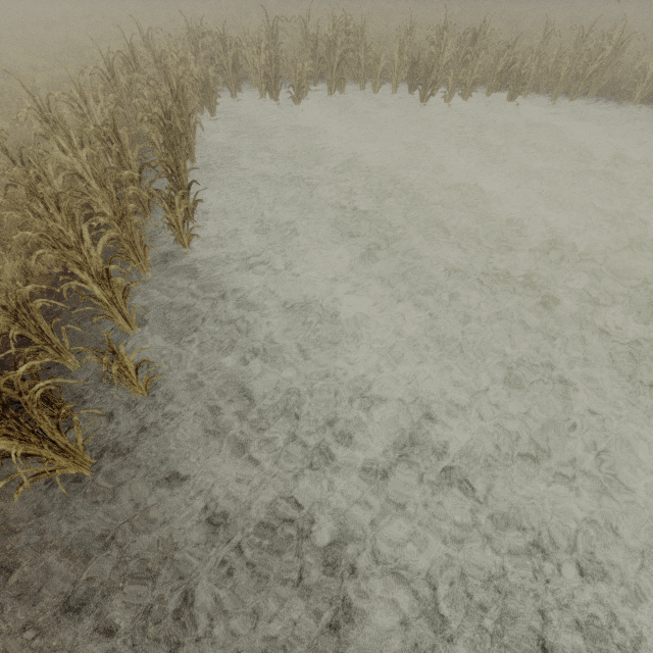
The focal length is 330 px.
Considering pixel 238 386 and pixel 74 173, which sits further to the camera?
pixel 74 173

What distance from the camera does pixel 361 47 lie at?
37.2 feet

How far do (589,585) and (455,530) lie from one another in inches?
50.6

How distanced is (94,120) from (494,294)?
877 centimetres

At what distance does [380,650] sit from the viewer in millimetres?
2824

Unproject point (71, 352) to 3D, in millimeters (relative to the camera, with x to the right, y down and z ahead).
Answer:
(-3563, 364, 4570)

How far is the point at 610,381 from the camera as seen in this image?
4707 mm

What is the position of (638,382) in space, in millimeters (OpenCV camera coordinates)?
(4497, 802, 4711)

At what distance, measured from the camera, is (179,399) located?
13.8ft

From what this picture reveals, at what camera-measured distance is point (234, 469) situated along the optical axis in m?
3.70

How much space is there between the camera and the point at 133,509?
3402 mm

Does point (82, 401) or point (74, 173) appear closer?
point (82, 401)

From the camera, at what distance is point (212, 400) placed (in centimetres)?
422

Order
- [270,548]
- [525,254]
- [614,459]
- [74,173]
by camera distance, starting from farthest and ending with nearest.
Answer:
1. [525,254]
2. [74,173]
3. [614,459]
4. [270,548]

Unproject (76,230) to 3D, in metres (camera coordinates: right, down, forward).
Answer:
(-3.80, -1.46, 4.95)

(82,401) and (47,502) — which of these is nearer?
(47,502)

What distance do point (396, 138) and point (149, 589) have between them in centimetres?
1118

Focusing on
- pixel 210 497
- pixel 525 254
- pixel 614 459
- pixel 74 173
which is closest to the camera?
pixel 210 497

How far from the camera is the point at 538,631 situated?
2.95 m

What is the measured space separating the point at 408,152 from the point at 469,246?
14.0 ft

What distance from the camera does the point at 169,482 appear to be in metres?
3.59

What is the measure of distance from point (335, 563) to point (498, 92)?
1508 centimetres

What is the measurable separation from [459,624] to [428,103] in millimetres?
13626
